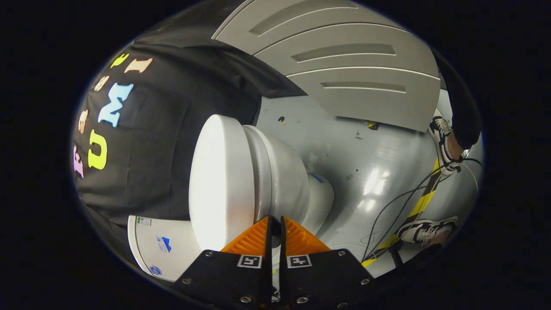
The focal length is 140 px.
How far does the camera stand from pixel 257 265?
0.192ft

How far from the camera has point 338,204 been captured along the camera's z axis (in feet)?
1.34

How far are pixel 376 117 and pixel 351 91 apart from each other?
0.424ft

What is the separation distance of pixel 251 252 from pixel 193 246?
388mm

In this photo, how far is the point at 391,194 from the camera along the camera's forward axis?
0.29 meters

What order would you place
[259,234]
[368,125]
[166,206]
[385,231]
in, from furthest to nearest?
[166,206]
[368,125]
[385,231]
[259,234]

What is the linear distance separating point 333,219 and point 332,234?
0.06 m

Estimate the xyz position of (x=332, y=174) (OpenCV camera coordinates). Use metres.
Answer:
(0.182, 0.053, 0.452)

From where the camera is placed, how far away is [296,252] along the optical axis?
7.8 centimetres

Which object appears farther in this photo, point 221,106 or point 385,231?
point 221,106

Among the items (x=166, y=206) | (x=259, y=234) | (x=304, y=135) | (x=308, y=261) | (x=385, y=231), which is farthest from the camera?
(x=166, y=206)

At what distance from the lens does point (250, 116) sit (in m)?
1.07

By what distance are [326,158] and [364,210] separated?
24.6 centimetres

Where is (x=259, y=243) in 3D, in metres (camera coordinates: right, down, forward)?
(-0.016, 0.074, 0.091)

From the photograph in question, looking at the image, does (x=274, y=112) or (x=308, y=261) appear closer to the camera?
(x=308, y=261)

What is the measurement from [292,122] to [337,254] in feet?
2.08

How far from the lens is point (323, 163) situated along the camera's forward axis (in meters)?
0.49

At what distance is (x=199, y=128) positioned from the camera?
0.83 metres

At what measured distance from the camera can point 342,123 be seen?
1.499ft

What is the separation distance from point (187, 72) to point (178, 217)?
1.27 m

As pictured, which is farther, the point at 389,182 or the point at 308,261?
the point at 389,182

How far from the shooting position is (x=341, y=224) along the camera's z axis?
37.9 centimetres

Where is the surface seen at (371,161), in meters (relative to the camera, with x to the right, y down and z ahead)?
(0.279, 0.002, 0.363)
